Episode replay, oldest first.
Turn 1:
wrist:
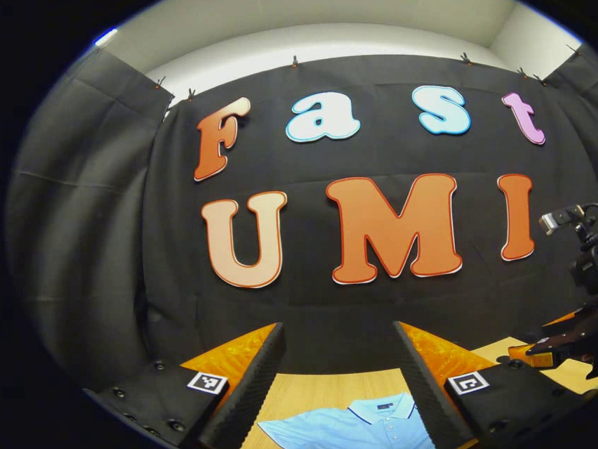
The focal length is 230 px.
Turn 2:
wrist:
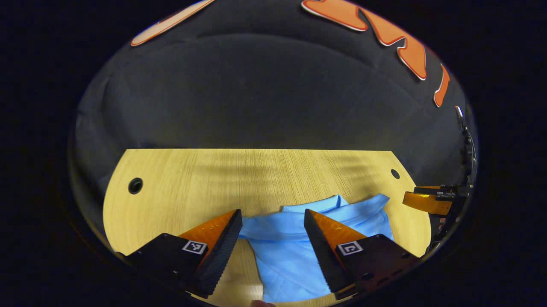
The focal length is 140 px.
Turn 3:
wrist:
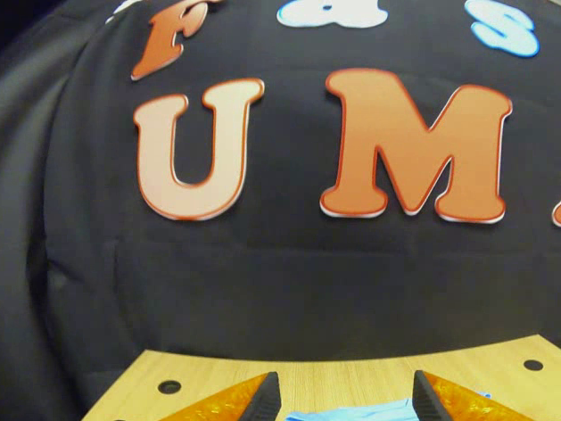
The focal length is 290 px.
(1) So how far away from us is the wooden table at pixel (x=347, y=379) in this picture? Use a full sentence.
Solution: The distance between the camera and the wooden table at pixel (x=347, y=379) comes out to 518 mm.
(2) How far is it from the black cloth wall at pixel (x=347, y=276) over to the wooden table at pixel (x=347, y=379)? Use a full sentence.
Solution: The 3D distance between the black cloth wall at pixel (x=347, y=276) and the wooden table at pixel (x=347, y=379) comes to 278 mm.
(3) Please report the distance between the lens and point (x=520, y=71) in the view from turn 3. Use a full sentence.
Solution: The distance from the camera to point (x=520, y=71) in the view from turn 3 is 397 mm.
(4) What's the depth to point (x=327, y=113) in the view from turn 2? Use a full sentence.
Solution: The distance from the camera to point (x=327, y=113) in the view from turn 2 is 280 mm.
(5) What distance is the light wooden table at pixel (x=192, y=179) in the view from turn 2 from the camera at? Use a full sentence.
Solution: The light wooden table at pixel (x=192, y=179) in the view from turn 2 appears at a camera distance of 279 mm.
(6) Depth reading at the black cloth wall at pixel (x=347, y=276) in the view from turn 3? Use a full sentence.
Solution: The estimated depth of the black cloth wall at pixel (x=347, y=276) in the view from turn 3 from the camera is 536 mm.
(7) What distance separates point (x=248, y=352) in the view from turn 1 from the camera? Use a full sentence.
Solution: Point (x=248, y=352) in the view from turn 1 appears at a camera distance of 107 mm.
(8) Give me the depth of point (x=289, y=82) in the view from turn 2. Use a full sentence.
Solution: From the look of it, point (x=289, y=82) in the view from turn 2 is 211 mm from the camera.
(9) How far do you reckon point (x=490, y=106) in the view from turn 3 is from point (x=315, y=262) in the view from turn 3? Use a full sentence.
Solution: The distance from point (x=490, y=106) in the view from turn 3 to point (x=315, y=262) in the view from turn 3 is 515 mm.
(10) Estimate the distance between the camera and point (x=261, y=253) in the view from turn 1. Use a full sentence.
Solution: The depth of point (x=261, y=253) in the view from turn 1 is 673 mm.
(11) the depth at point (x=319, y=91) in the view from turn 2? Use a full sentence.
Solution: The range from the camera to point (x=319, y=91) in the view from turn 2 is 228 mm.
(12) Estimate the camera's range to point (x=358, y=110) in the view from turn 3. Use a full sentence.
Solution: Seen from the camera, point (x=358, y=110) in the view from turn 3 lies at a depth of 478 mm.
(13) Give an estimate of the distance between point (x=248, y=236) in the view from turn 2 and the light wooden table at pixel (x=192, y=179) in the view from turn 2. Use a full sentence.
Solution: Measured in 3D, the distance from point (x=248, y=236) in the view from turn 2 to the light wooden table at pixel (x=192, y=179) in the view from turn 2 is 194 mm.
